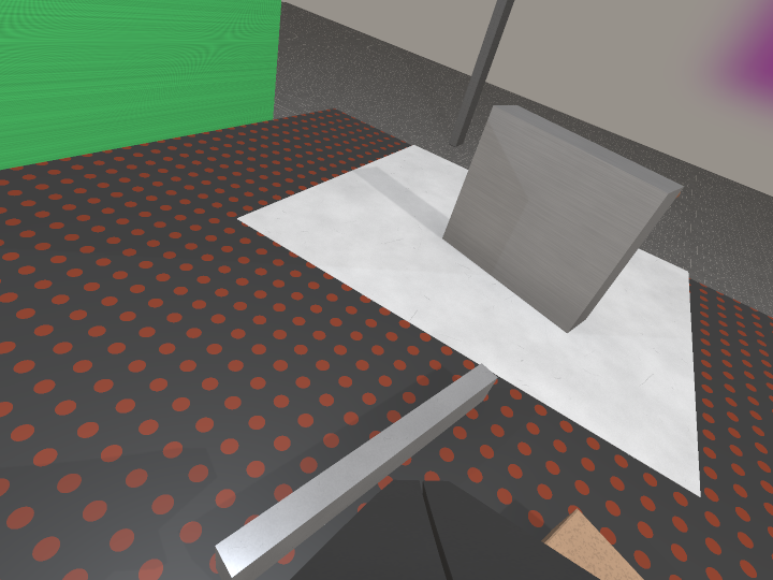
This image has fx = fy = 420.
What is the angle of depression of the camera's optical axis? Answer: 38°
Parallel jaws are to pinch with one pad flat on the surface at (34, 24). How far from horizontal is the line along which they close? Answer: 0°
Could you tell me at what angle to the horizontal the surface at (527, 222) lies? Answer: 90°
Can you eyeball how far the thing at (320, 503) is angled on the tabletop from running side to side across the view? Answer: 42°
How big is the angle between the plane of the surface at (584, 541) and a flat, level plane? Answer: 0°
